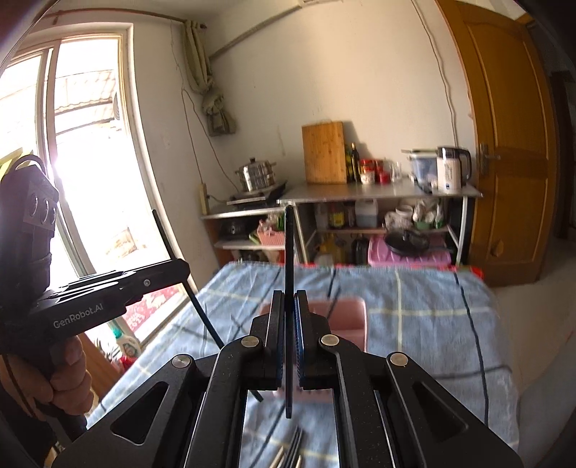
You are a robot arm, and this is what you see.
I'm wondering how far the surface at (117, 128) is from the pink utensil basket seen at (347, 317). approximately 350.6 centimetres
What's the distance from my viewpoint to the pink utensil basket seen at (347, 317)? approximately 29.8 centimetres
How far is the surface at (453, 271) from where the picture was taken? approximately 44.5 centimetres
Measure the surface at (206, 387) to the surface at (443, 350), straight line. approximately 40.5 centimetres
From where this photo was taken, how far away is the surface at (206, 387)? approximately 6.4 centimetres
Find the distance between the surface at (117, 128) and the camera. approximately 211.6 centimetres
Camera-wise, the surface at (335, 203) or the surface at (98, 194), which is closer? the surface at (335, 203)
Let me know the depth of the surface at (111, 179). approximately 246.3 centimetres
